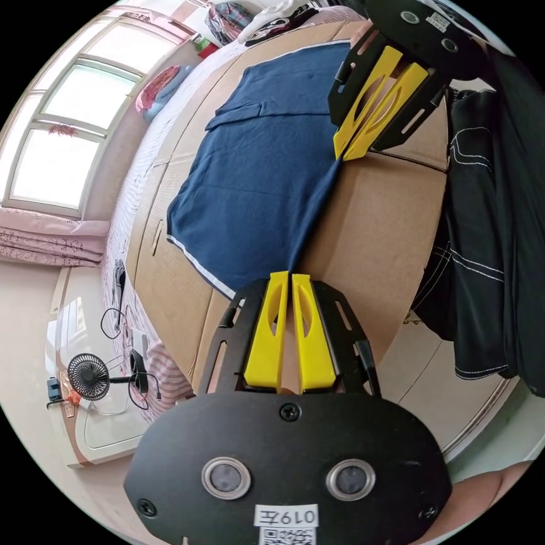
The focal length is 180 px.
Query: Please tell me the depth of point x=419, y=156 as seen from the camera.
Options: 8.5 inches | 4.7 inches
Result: 8.5 inches
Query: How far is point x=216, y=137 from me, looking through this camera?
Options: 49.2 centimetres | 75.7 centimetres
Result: 49.2 centimetres
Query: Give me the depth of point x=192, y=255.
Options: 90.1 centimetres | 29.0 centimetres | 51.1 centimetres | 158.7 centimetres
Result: 51.1 centimetres
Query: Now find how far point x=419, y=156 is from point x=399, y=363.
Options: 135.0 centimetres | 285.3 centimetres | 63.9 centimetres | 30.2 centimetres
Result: 135.0 centimetres
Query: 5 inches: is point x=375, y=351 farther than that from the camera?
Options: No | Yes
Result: Yes
